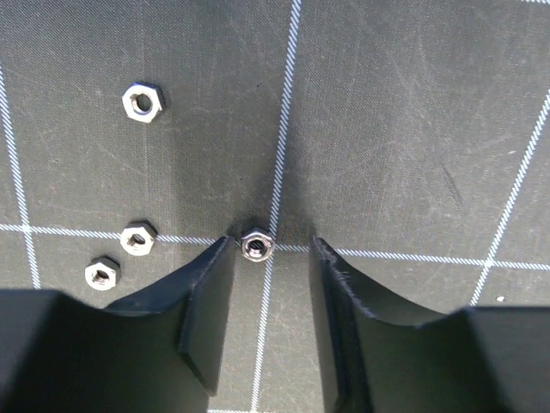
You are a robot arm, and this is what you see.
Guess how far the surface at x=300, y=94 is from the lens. 5.1 inches.
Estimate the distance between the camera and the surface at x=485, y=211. 5.9 inches.
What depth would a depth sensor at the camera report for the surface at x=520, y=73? 5.1 inches.
